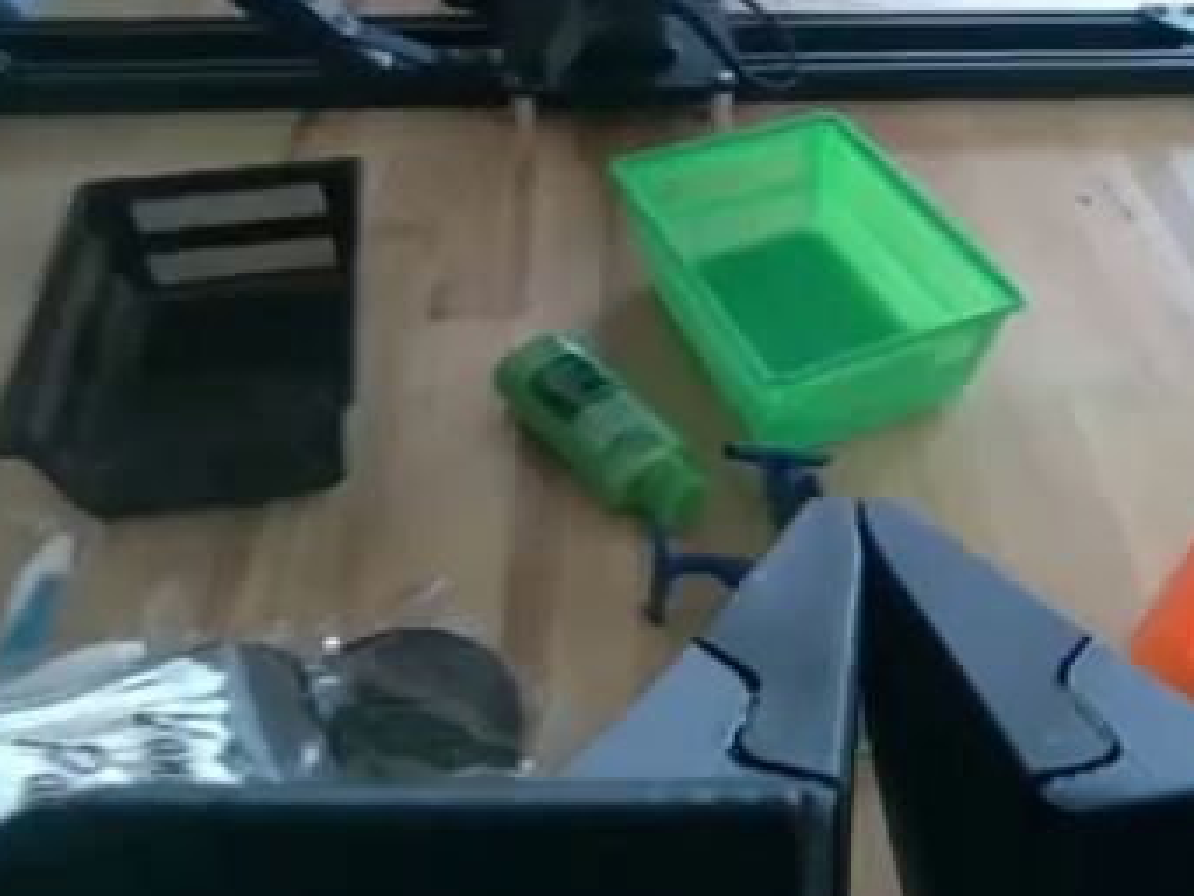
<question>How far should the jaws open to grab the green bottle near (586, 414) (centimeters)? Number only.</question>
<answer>3.4</answer>
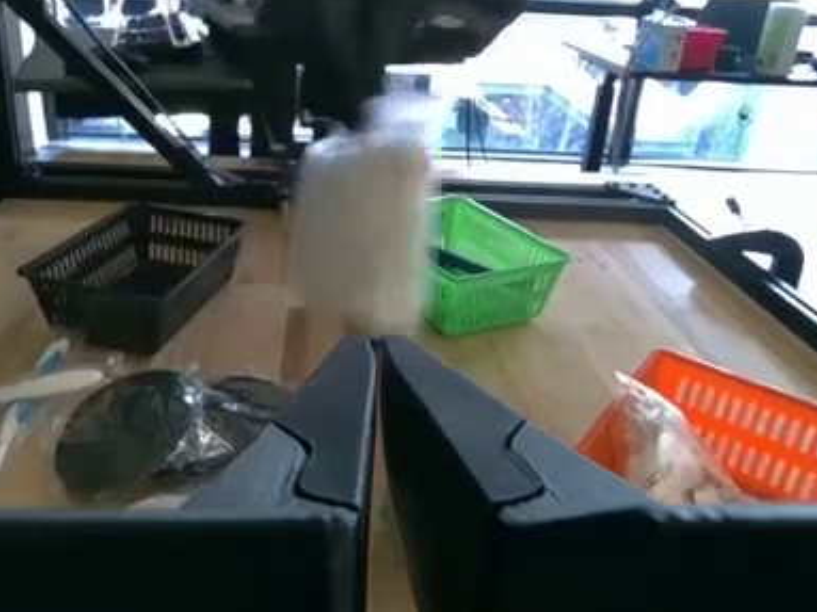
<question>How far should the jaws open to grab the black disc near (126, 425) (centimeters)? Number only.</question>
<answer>8.8</answer>
